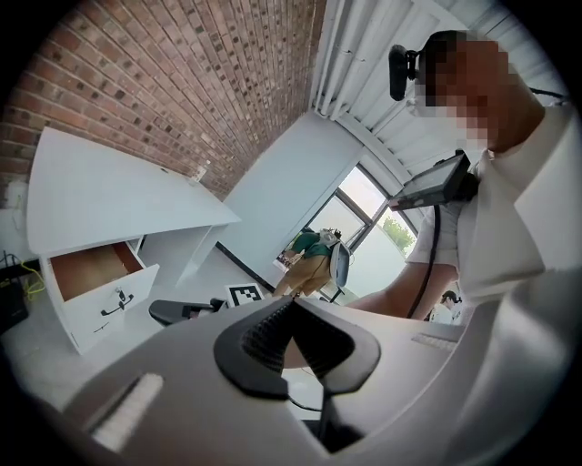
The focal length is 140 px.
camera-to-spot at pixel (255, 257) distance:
2.0 metres.
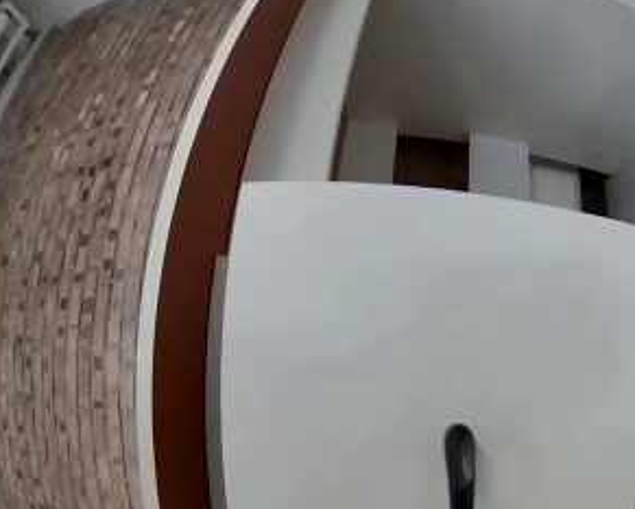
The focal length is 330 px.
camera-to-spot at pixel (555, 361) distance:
0.1 metres.
